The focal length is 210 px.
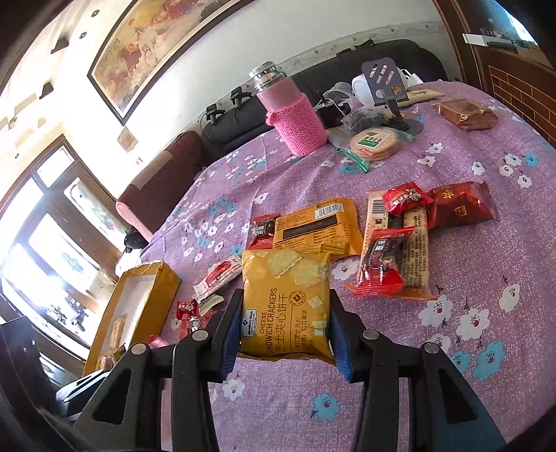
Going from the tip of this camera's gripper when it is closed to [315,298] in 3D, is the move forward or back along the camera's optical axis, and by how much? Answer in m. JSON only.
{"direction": "back", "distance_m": 0.031}

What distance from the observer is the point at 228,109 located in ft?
4.913

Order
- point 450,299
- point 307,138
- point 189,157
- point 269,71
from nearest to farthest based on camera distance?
point 450,299
point 269,71
point 307,138
point 189,157

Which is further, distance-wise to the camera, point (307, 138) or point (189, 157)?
point (189, 157)

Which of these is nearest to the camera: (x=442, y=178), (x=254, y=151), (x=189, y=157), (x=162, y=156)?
(x=442, y=178)

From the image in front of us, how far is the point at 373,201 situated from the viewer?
192mm

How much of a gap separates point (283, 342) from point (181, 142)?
1.920m

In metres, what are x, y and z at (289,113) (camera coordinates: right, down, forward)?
(0.011, -0.208, 0.310)

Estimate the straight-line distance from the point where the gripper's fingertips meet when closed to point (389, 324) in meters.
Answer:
0.081

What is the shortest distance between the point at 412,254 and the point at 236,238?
235 millimetres

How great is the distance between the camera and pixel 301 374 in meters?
0.142

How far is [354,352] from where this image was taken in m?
0.069

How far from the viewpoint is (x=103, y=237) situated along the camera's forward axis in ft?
7.781

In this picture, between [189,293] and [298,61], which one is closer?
[189,293]

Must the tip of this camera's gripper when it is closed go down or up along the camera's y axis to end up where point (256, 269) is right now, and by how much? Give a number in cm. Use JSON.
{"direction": "up", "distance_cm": 2.0}

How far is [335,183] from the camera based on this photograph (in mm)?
265

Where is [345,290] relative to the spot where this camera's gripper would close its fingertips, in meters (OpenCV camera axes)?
(0.051, 0.007, 0.042)

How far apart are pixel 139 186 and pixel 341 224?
4.910 ft

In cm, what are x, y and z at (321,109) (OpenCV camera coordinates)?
(7.6, -26.3, 37.0)

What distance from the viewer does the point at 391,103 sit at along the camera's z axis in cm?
26.6

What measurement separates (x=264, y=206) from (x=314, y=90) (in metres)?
1.217

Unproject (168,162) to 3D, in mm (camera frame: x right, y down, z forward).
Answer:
(-901, -596, 1424)

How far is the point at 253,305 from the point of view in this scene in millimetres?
102

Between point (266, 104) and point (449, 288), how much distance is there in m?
0.364

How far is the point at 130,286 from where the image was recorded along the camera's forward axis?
40.4 cm
